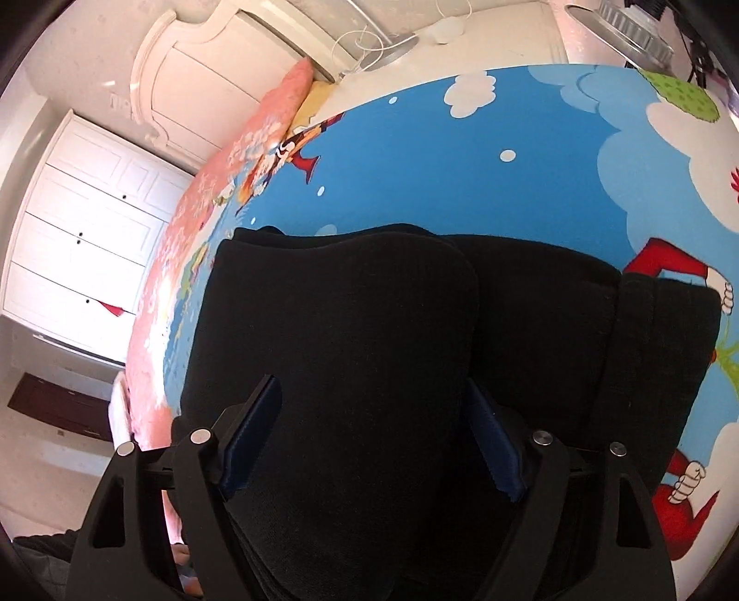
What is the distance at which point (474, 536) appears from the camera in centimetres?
8.9

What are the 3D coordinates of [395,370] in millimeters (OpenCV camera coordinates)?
(10, 26, 116)

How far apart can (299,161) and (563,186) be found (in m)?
0.347

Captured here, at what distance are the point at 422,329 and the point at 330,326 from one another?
0.048m

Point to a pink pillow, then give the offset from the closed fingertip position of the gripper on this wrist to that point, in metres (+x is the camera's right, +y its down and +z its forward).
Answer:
(281, 101), offset (-0.224, -0.548, 0.421)

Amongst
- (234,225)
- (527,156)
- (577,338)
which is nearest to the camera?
(577,338)

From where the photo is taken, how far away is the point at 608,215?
111 millimetres

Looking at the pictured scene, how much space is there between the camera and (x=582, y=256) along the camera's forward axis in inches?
4.17

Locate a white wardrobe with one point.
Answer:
(83,230)

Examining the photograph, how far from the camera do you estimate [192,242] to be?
741 millimetres

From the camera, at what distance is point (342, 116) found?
0.331m

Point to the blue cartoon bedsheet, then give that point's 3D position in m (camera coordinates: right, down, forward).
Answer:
(462, 162), at (0.068, -0.108, 0.186)

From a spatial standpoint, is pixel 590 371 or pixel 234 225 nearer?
pixel 590 371

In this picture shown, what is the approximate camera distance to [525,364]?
0.347 feet

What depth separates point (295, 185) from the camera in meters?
0.341

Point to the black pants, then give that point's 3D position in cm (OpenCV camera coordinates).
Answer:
(347, 347), at (-1.1, 1.8, 13.1)

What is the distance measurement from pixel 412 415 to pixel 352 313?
5.4 cm

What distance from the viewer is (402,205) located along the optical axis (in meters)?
0.209

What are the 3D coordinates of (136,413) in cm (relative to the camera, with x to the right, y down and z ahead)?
(-103.7, 47.0, 87.2)

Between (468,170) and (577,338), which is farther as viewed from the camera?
(468,170)

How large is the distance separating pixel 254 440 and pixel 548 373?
4.47 inches
